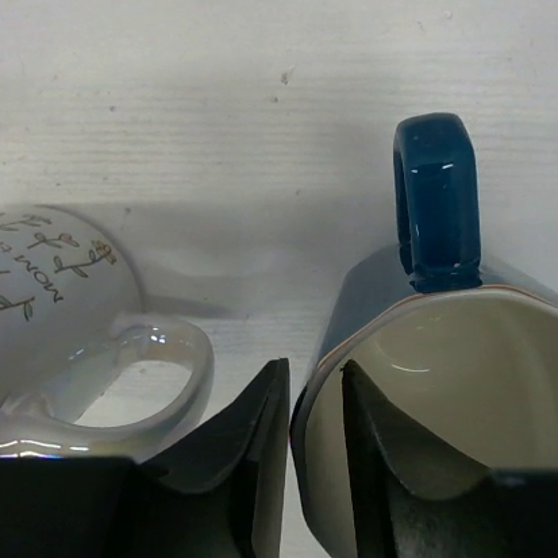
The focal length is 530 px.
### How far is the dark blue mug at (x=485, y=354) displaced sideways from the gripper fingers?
That's 63 mm right.

